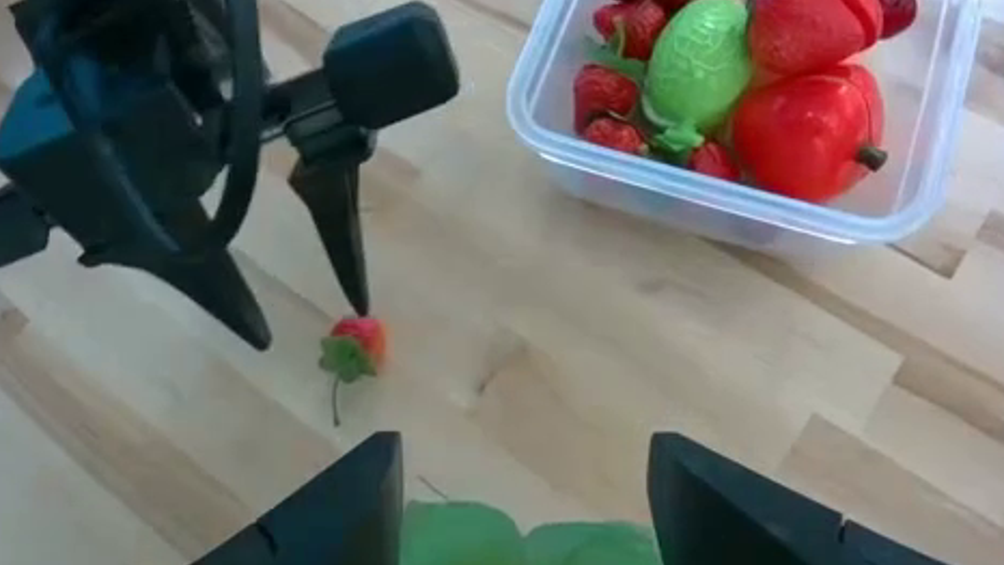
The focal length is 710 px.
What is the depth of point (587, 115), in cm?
33.1
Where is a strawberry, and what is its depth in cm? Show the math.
Pixel: (602, 89)
Opposite edges: (574, 98), (636, 98)
Apparent size = 636 - 574 = 62 px
Physical size ≈ 2.9 cm
Depth = focal length · physical size / apparent size = 710 · 2.9 / 62 = 33.2 cm
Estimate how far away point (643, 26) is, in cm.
32.9
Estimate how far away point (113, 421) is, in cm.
33.0
